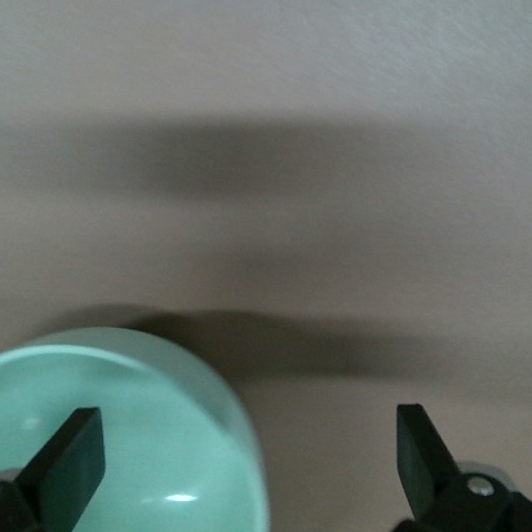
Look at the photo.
Prompt: how far left-right is the green bowl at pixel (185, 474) relative to the hand
Answer in centimeters.
Response: left: 3.5cm

Prompt: Along the approach vector, what's the offset from the TCP to the green bowl in centimeters?
Response: about 6.3cm

